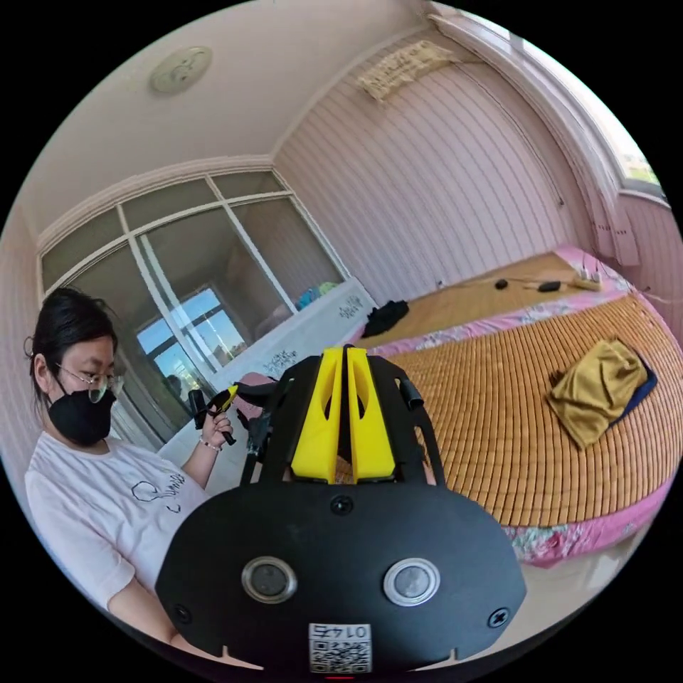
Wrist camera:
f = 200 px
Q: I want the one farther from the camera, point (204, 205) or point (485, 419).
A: Point (204, 205).
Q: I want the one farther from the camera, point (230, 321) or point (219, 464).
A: Point (230, 321).
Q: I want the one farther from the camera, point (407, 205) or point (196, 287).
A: Point (407, 205).
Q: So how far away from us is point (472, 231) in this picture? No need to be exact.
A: 4 feet.
